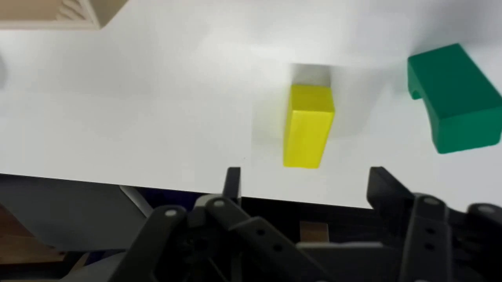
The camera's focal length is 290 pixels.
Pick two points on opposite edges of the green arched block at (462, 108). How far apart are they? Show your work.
True span ≈ 6.7 cm
Opposite edges: (434, 49), (480, 147)
Span in the image = √((480 − 434)² + (147 − 49)²) = 108 px
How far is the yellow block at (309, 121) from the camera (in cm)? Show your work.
True span ≈ 6.3 cm
Opposite edges: (304, 167), (314, 85)
Span in the image = √((314 − 304)² + (167 − 85)²) = 83 px
Depth = focal length × true span / span in the image = 290 × 6.3 / 83 = 22.0 cm
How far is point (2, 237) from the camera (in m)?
1.522
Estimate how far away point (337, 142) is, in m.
0.252
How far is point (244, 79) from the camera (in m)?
0.212
